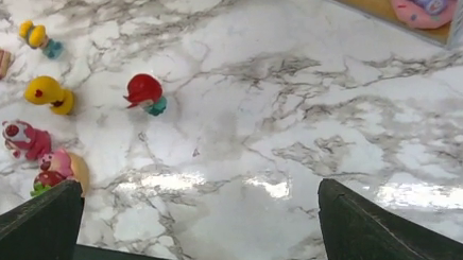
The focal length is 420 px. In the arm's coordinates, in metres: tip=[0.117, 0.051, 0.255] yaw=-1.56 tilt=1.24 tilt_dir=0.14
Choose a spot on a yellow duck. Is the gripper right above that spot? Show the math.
Yellow duck: at (44, 89)
Where the gripper would land: (306, 244)
Gap right in the image ≈ -0.267 m
Gap up in the image ≈ 0.174 m
Image right, in the arm's axes = (cos(yaw), sin(yaw)) = (cos(-1.56), sin(-1.56)) = (0.011, -1.000)
Image up, in the arm's axes = (-sin(yaw), cos(yaw)) = (1.000, 0.011)
Move = gap right × image right + gap up × image up = -0.267 × (0.011, -1.000) + 0.174 × (1.000, 0.011) = (0.171, 0.269) m
Goal = tip + move = (0.117, 0.051) + (0.171, 0.269) = (0.288, 0.320) m
Length of the move = √(0.171² + 0.269²) = 0.319 m
Lined up (within 0.02 m)? 0.319 ≥ 0.02, so no
